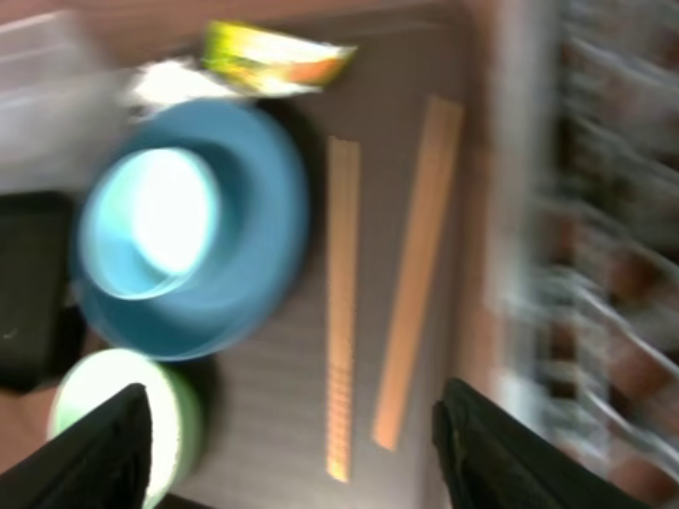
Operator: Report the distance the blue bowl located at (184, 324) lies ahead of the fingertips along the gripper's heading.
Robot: 230 mm
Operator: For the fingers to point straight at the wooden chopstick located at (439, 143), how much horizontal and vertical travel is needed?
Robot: Right by 106 mm, up by 7 mm
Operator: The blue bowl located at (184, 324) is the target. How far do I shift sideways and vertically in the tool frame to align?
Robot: Left by 80 mm, down by 129 mm
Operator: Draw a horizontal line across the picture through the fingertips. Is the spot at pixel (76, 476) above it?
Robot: No
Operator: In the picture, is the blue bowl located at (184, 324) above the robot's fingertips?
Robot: Yes
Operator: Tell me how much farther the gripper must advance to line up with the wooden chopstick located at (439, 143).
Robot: 254 mm
